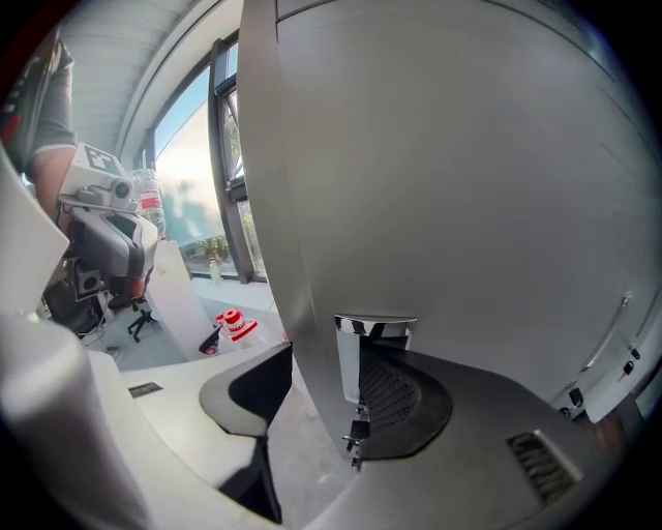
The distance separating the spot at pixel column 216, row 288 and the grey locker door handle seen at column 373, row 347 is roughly 1.341 m.
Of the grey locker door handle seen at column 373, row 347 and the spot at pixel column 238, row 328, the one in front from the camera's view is the grey locker door handle seen at column 373, row 347.
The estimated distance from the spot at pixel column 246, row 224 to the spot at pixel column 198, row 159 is 0.816 m.
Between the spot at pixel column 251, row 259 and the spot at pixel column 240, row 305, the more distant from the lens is the spot at pixel column 251, row 259.
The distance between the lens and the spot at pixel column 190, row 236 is 1.249 m.
